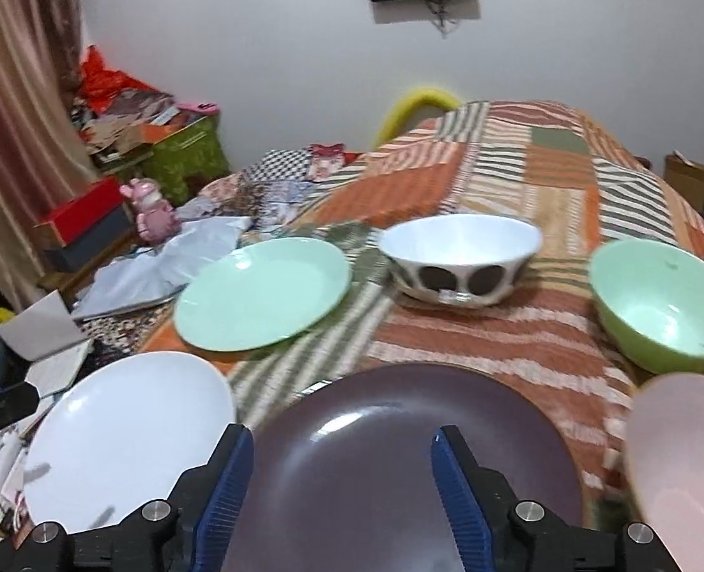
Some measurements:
measured distance the surface at [114, 87] to the surface at [651, 268] ... 88.9 inches
the surface at [114, 87]/the surface at [137, 471] closer to camera ... the surface at [137, 471]
lens-to-surface at [651, 268] distance ... 11.1 inches
more remote of the surface at [169, 49] and the surface at [589, 194] ... the surface at [169, 49]
camera range to the surface at [532, 134] ... 24.5 inches
the surface at [634, 427] depth estimate ... 5.8 inches
